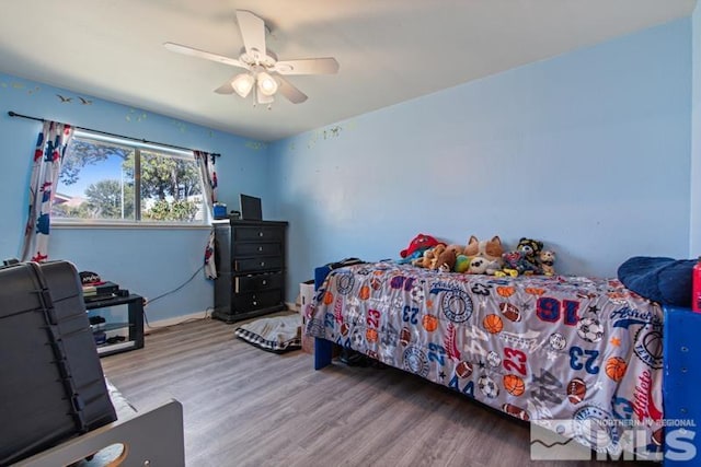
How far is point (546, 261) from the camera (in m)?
2.139
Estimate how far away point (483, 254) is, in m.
2.250
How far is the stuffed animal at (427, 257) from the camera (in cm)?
239.2
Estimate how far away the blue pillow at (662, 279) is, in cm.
115.6
